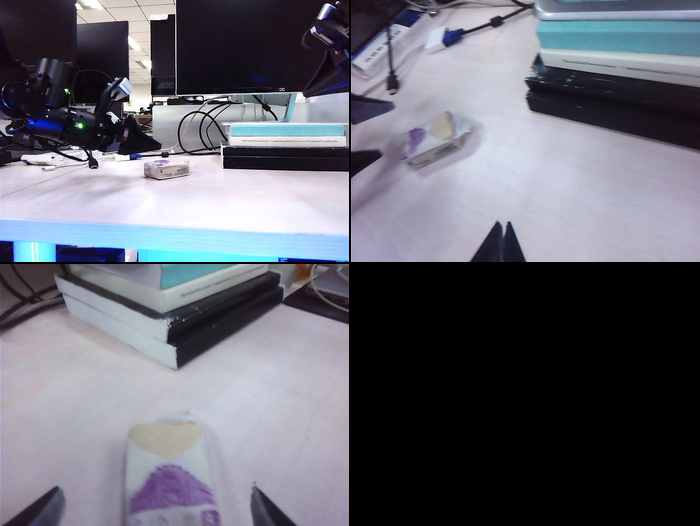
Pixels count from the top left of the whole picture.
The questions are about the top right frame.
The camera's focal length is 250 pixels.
The gripper tips — how far from the packet near (432, 139)? Answer: approx. 25.8 cm
